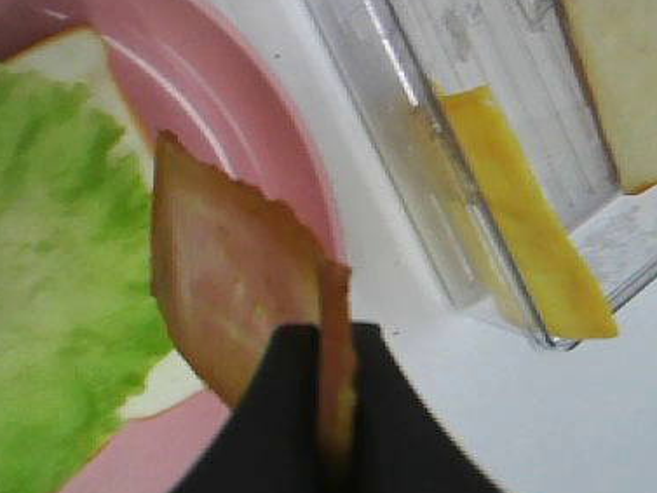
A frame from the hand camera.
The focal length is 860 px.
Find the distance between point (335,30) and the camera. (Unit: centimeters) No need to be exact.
28 centimeters.
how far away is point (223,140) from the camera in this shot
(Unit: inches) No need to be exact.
10 inches.
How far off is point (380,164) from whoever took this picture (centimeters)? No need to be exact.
30 centimeters.
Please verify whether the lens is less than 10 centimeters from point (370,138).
No.
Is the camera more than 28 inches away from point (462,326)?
No.
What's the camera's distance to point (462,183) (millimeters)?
252 millimeters.
